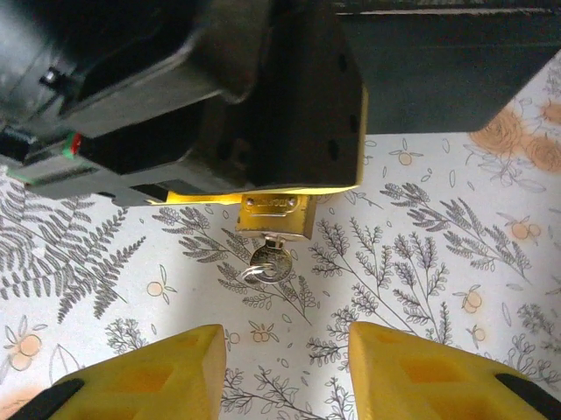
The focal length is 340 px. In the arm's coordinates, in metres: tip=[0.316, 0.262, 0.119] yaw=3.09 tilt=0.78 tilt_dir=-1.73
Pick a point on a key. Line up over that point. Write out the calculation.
Key: at (270, 263)
Where the gripper would land: (266, 334)
Offset right in the image ≈ -0.003 m
Offset up in the image ≈ 0.026 m
Image right, in the arm's axes = (cos(yaw), sin(yaw)) = (cos(3.09), sin(3.09)) = (-0.999, 0.052)
Image up, in the arm's axes = (-sin(yaw), cos(yaw)) = (-0.052, -0.999)
Move = offset right · image right + offset up · image up = -0.003 · (-0.999, 0.052) + 0.026 · (-0.052, -0.999) = (0.002, -0.026) m
New position = tip + move = (0.316, 0.262) + (0.002, -0.026) = (0.318, 0.236) m
Distance to move = √(0.002² + (-0.026)²) = 0.026 m
Lined up already (within 0.02 m)? 0.026 ≥ 0.02, so no
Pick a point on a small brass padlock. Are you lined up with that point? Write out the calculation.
Small brass padlock: at (273, 214)
Where the gripper would land: (266, 334)
Offset right in the image ≈ -0.002 m
Offset up in the image ≈ 0.042 m
Image right, in the arm's axes = (cos(yaw), sin(yaw)) = (cos(3.09), sin(3.09)) = (-0.999, 0.052)
Image up, in the arm's axes = (-sin(yaw), cos(yaw)) = (-0.052, -0.999)
Move = offset right · image right + offset up · image up = -0.002 · (-0.999, 0.052) + 0.042 · (-0.052, -0.999) = (0.000, -0.042) m
New position = tip + move = (0.316, 0.262) + (0.000, -0.042) = (0.316, 0.220) m
Distance to move = √(0.000² + (-0.042)²) = 0.042 m
Lined up (within 0.02 m)? 0.042 ≥ 0.02, so no
